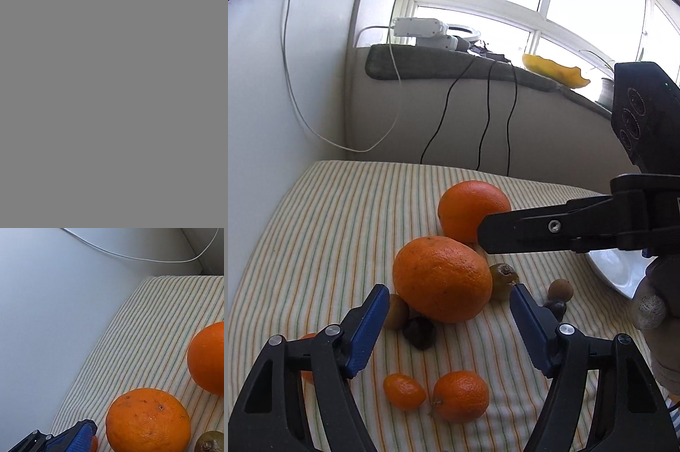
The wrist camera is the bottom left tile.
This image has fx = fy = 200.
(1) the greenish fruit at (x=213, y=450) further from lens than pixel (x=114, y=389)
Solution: No.
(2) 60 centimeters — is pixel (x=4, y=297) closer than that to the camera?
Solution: Yes.
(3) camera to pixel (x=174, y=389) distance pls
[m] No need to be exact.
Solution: Somewhere near 0.20 meters.
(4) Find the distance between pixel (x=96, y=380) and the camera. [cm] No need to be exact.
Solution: Maybe 30 centimeters.
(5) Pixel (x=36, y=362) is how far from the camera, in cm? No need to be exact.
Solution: About 31 centimeters from the camera.
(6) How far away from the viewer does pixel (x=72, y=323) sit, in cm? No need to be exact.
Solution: Pixel (x=72, y=323) sits about 34 centimeters away.
